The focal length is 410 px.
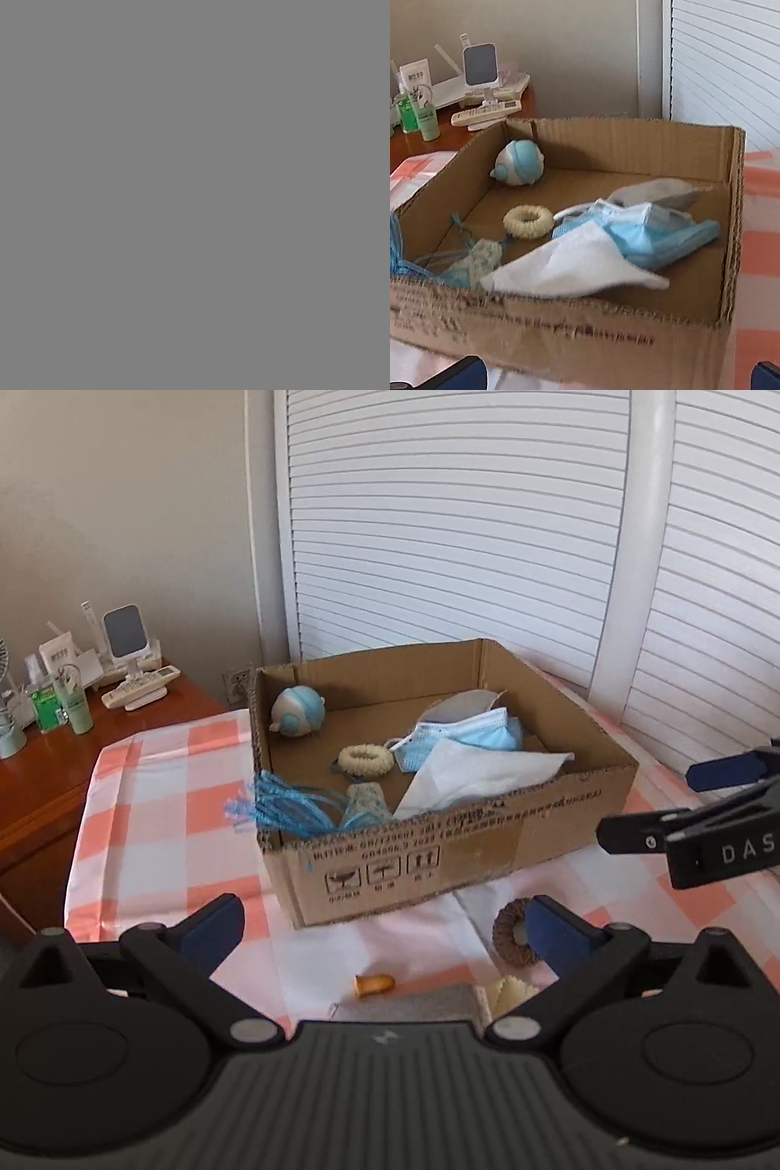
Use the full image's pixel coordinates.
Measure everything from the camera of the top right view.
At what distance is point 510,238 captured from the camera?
1.134 feet

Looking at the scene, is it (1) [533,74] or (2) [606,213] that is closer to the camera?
(2) [606,213]

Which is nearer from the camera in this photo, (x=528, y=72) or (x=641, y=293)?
(x=641, y=293)

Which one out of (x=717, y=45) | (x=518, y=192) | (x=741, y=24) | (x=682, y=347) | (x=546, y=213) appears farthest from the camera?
(x=717, y=45)

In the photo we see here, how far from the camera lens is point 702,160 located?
0.398 metres

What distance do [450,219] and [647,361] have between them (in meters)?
0.240

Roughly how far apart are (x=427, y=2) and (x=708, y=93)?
674 mm

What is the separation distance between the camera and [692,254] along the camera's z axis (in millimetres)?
302

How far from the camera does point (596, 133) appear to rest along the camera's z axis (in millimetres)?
420

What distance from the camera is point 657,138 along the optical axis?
401 mm

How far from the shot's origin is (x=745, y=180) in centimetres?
41.4

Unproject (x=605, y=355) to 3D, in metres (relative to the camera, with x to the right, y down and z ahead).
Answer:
(0.010, 0.085, 0.209)

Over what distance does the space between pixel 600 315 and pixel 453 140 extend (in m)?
0.621

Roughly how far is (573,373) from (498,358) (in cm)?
5.2

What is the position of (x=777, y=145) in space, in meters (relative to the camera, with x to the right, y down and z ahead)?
(0.281, -0.082, 0.561)

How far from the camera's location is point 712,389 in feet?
0.661

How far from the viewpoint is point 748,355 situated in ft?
0.790
